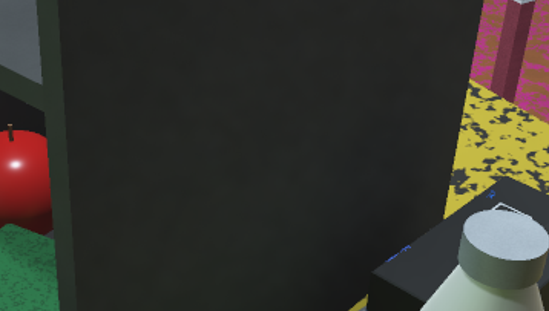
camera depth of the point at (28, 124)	62.9 cm
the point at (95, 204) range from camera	34.3 cm
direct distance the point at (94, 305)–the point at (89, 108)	8.2 cm
